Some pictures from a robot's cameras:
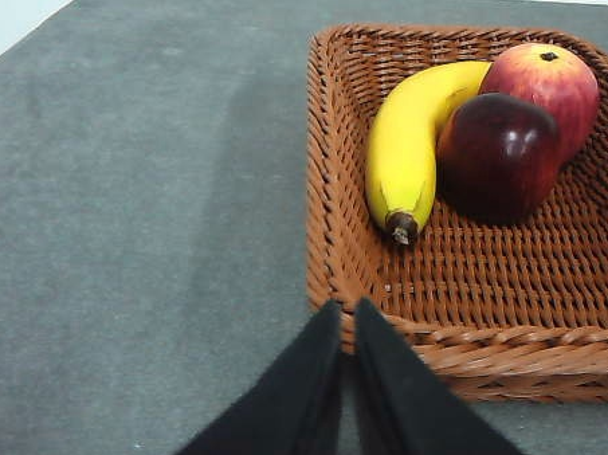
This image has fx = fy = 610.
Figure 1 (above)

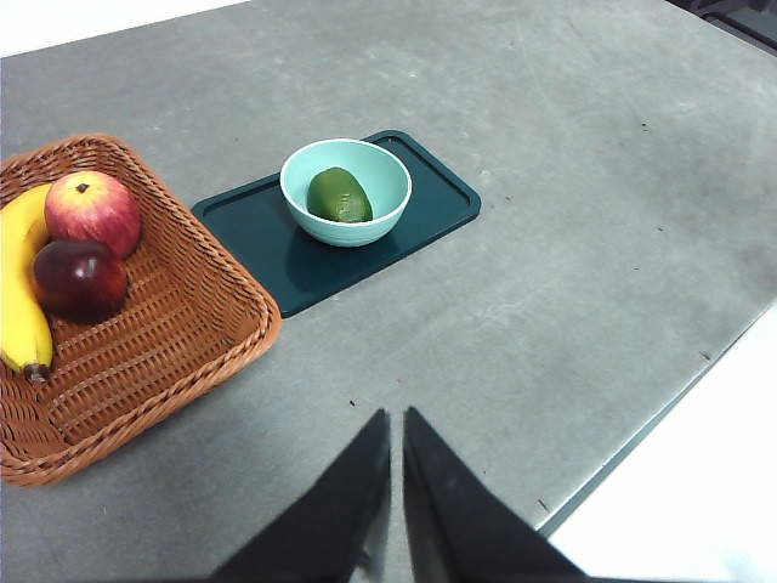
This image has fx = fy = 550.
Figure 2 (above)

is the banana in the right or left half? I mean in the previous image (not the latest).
right
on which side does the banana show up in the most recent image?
left
